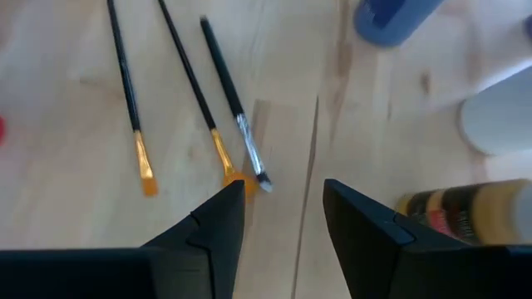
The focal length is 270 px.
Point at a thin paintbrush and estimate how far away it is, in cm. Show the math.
Pixel: (229, 90)
Edges: (202, 17), (268, 191)
Size in pixels = sqrt((268 - 202)^2 + (191 - 17)^2) = 186 px
True size: about 13.8 cm
Depth = focal length * true size / size in pixels = 270 * 13.8 / 186 = 20.0 cm
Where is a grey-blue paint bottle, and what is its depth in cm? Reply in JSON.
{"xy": [388, 19], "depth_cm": 18.7}
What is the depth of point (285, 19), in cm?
21.3
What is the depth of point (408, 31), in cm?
19.6
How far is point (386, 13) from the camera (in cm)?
18.4
